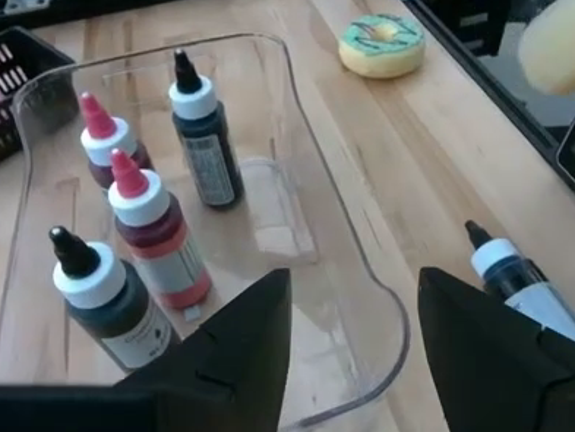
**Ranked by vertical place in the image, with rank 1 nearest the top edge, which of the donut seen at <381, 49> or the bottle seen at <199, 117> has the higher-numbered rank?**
the bottle

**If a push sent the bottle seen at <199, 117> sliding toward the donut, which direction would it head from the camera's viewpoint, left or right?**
right

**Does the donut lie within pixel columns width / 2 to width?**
yes

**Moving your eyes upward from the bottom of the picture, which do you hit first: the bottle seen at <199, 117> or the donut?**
the bottle

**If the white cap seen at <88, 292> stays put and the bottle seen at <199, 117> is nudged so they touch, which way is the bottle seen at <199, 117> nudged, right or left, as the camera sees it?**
left

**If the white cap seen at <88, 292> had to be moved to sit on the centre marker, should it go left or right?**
right

